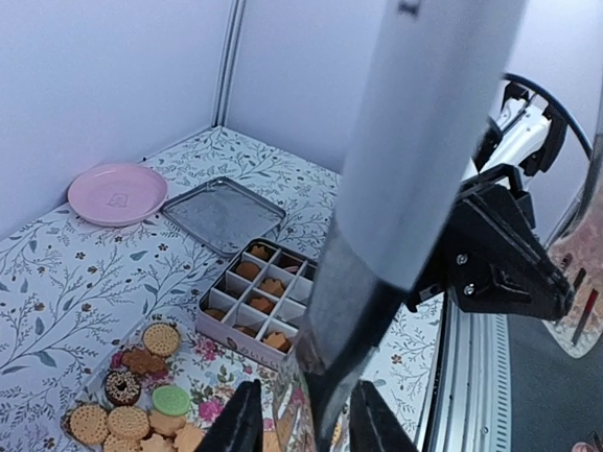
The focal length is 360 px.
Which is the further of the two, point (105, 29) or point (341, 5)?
point (341, 5)

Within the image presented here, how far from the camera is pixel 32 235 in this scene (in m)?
0.495

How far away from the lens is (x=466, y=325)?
58.2 cm

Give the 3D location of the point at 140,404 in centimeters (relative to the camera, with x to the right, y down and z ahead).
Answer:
(-18.5, 20.7, 34.9)

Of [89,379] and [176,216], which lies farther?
[176,216]

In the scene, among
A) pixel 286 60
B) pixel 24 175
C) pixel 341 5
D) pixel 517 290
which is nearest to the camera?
pixel 517 290

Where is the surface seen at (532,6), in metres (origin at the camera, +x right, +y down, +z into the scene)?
(0.523, -0.492, 0.581)

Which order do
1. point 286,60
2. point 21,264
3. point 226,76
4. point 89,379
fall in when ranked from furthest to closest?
point 226,76
point 286,60
point 21,264
point 89,379

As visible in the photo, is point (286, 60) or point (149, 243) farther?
point (286, 60)

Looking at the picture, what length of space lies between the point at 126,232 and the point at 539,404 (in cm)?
76.9

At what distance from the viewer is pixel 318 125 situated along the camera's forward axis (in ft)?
3.034

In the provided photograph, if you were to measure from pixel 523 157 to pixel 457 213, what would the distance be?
27.8 cm

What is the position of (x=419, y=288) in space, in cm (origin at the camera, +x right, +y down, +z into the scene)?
(7.3, 3.9, 21.1)

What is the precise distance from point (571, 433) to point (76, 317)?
79.5cm

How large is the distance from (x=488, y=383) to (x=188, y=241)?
553 millimetres

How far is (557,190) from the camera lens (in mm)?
764

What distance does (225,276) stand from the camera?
493 mm

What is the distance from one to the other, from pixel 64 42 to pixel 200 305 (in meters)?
0.473

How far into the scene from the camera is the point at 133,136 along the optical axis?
2.340 ft

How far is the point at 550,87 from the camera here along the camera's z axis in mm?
652

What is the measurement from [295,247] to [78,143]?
46.0cm

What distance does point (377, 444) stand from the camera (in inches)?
2.48

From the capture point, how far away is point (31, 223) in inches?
20.15
